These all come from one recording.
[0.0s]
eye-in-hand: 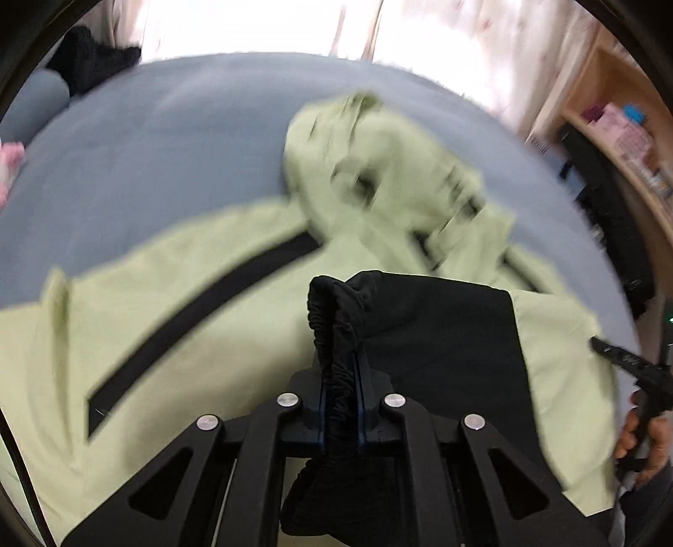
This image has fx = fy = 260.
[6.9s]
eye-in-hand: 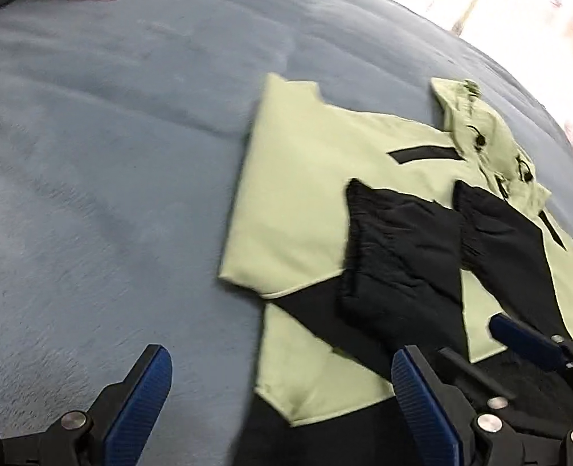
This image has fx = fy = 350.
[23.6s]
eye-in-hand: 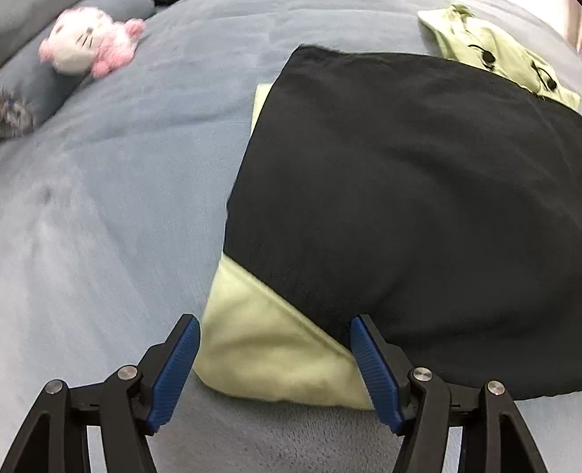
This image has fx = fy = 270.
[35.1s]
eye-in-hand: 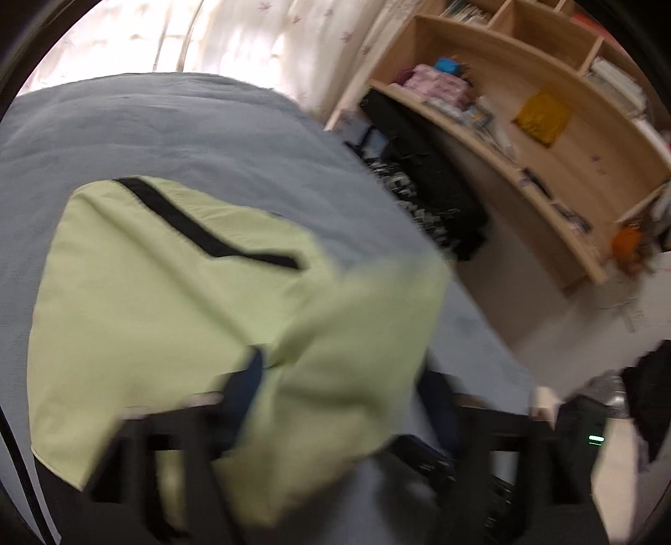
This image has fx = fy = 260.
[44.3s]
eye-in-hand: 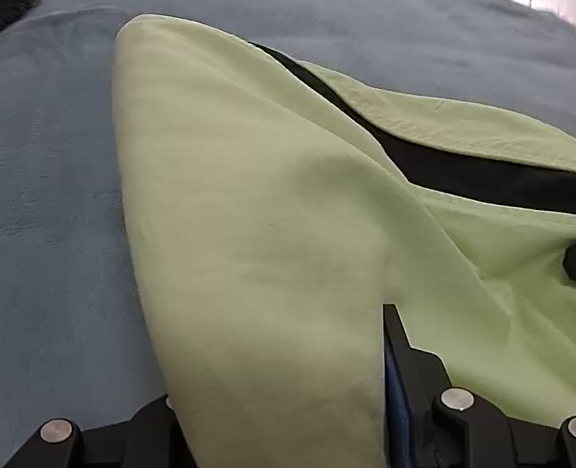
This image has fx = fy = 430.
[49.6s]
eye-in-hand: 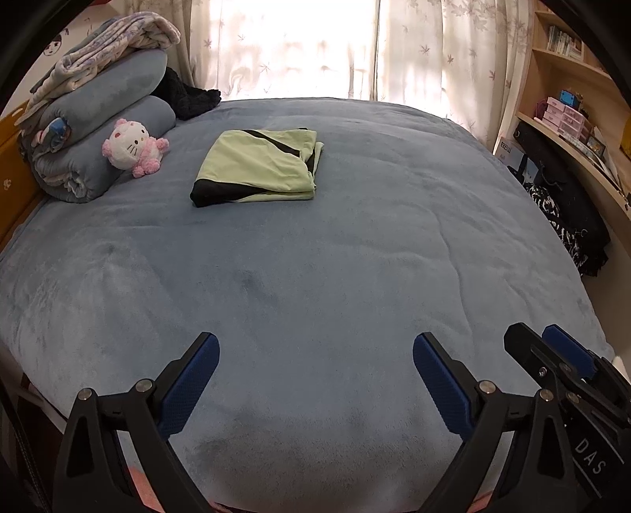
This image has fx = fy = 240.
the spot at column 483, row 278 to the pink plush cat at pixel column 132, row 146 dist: 88.9 centimetres
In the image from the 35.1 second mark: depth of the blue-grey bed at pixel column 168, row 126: 33.2 centimetres
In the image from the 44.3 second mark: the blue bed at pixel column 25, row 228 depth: 27.8 centimetres
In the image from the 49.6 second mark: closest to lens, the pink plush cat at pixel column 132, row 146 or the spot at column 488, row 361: The spot at column 488, row 361
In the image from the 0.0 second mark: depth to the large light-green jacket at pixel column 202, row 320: 11.8 centimetres
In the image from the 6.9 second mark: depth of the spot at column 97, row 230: 18.4 centimetres
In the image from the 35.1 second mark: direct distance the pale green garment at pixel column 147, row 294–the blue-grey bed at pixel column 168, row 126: 38.2 centimetres
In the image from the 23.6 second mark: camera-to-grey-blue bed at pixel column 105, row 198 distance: 19.7 centimetres
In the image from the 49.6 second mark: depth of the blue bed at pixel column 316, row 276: 34.6 centimetres
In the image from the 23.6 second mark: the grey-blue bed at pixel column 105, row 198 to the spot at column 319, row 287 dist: 19.7 centimetres
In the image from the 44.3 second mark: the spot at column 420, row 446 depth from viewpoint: 6.9 centimetres
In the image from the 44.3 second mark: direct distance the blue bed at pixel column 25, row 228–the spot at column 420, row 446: 30.8 centimetres
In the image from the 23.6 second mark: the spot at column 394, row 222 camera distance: 13.7 centimetres
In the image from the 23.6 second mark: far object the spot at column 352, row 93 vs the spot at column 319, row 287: The spot at column 352, row 93
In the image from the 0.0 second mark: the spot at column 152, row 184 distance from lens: 17.4 centimetres
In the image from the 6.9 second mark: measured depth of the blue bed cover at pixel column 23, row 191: 17.8 centimetres
